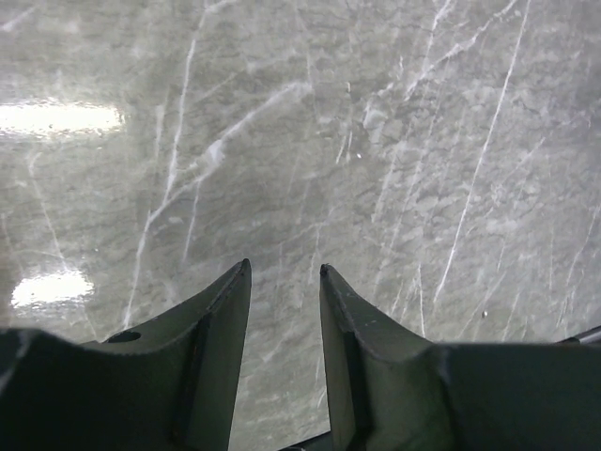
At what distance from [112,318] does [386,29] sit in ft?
1.013

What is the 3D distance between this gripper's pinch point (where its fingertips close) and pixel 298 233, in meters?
0.151

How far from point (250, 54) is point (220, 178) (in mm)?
91

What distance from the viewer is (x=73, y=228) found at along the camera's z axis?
0.233 meters

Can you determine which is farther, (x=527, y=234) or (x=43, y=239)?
(x=527, y=234)

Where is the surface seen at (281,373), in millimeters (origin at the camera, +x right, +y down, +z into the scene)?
(-15, 125, 314)

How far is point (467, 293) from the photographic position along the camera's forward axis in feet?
1.294

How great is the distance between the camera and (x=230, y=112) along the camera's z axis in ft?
0.861

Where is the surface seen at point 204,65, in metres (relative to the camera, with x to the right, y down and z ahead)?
(-0.065, -0.111, 0.250)

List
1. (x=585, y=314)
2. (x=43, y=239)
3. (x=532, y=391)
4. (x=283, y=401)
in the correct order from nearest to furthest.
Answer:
(x=532, y=391) → (x=43, y=239) → (x=283, y=401) → (x=585, y=314)

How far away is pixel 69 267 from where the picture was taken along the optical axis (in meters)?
0.236

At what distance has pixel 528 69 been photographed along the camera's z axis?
1.248ft

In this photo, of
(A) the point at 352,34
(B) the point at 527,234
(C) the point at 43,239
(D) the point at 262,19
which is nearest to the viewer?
(C) the point at 43,239

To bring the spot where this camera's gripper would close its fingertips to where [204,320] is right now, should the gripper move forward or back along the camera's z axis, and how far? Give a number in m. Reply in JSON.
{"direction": "back", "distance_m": 0.062}

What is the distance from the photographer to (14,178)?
0.710 feet

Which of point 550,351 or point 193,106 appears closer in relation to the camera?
point 550,351

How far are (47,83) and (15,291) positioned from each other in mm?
129

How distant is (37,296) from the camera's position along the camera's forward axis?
0.757 ft

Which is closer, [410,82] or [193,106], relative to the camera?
[193,106]

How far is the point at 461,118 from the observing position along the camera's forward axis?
0.353 meters

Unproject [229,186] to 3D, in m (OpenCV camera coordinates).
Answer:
(-0.051, -0.030, 0.271)

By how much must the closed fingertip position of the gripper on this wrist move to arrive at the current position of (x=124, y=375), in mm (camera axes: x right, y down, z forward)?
(-17, 1, -103)

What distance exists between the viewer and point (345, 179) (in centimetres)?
31.0

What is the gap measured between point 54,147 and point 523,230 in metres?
0.453

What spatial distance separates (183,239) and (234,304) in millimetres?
161

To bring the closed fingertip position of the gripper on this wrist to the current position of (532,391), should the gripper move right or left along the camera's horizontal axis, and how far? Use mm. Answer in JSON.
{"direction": "right", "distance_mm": 26}

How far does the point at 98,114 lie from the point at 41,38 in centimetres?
4.8
